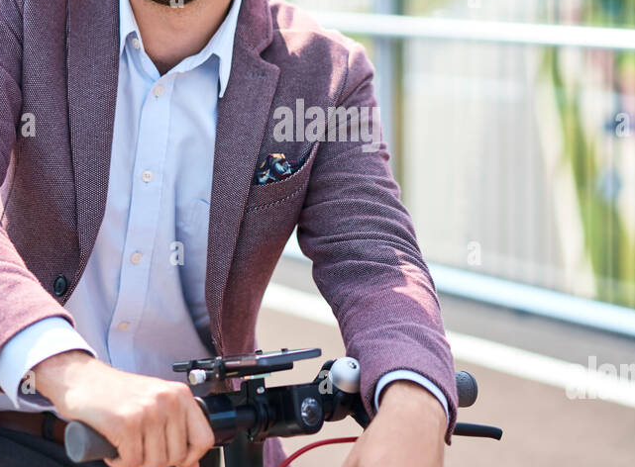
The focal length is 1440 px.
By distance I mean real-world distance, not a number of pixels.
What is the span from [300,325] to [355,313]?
3236 millimetres

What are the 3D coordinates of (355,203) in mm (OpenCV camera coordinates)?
(56, -45, 2154)

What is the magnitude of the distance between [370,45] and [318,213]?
442cm

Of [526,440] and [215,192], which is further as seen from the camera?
[526,440]

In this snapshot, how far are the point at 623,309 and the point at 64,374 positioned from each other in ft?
11.7

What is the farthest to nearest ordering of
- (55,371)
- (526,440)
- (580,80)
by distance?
(580,80)
(526,440)
(55,371)

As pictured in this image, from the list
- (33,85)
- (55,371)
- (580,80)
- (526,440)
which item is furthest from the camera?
(580,80)

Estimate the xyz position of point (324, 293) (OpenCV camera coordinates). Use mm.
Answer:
(10, 88, 2117)

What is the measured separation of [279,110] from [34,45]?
387 mm

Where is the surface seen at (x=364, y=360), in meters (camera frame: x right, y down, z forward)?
(0.06, 0.16, 1.82)

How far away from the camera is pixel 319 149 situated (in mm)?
2204

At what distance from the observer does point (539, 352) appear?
481 centimetres

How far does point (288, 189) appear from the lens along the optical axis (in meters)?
2.18

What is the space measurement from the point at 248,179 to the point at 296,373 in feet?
7.61

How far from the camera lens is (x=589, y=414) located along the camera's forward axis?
4.33 meters

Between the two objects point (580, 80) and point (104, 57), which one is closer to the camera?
point (104, 57)

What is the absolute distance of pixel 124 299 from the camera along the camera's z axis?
2.20m

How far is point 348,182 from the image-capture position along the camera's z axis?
7.17 feet

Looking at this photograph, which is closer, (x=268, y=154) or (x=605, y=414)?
(x=268, y=154)

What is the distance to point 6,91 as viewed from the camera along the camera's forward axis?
6.95 feet

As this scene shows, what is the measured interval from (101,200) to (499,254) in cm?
532

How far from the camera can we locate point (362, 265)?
2.05 metres

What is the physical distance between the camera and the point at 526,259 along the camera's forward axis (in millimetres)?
7709
